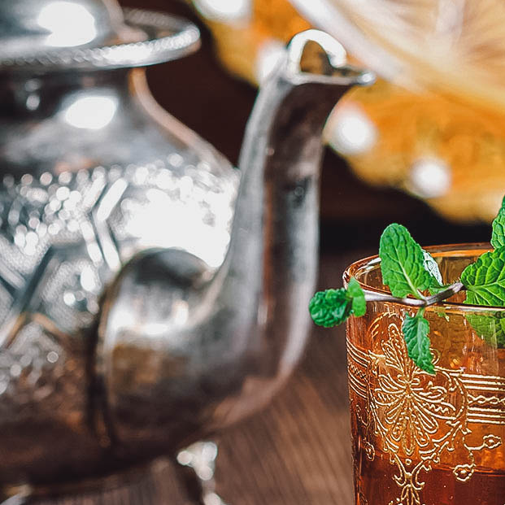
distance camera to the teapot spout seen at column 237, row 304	447 mm
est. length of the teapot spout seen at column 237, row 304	97 mm
